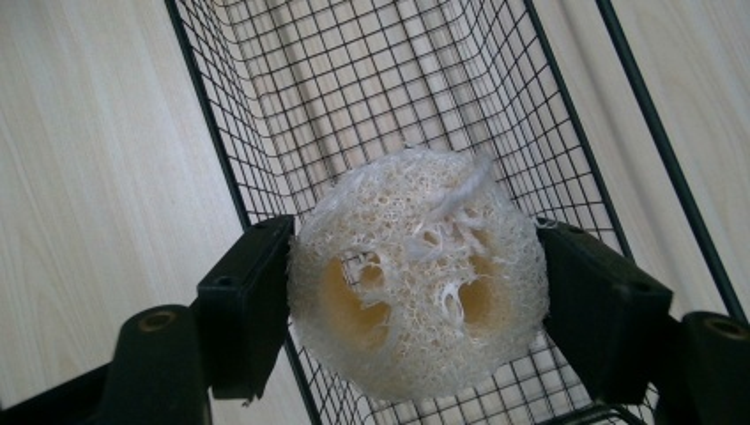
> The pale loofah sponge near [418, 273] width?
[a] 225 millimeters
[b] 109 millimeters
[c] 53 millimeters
c
